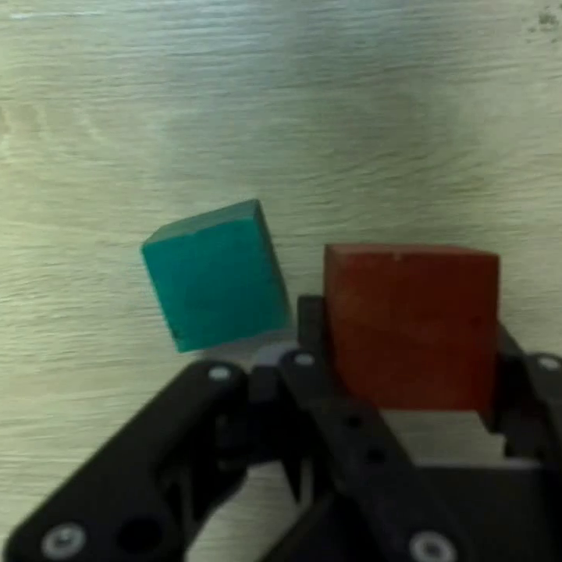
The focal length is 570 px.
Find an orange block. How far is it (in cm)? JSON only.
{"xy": [408, 293], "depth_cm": 13.6}
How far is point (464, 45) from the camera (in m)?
0.262
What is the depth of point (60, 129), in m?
0.271
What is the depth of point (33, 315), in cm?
29.7
